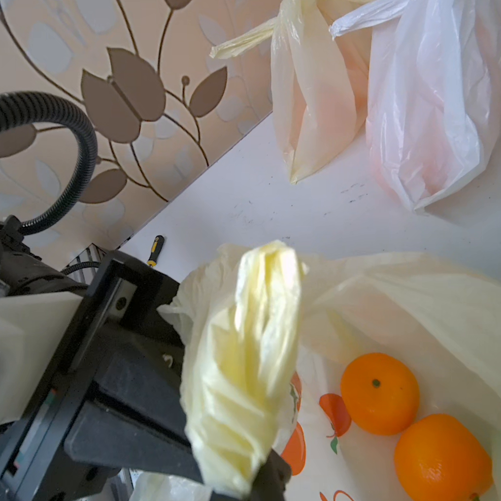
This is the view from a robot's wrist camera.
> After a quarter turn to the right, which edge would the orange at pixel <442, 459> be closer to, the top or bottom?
bottom
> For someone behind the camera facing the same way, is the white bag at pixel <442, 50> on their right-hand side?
yes
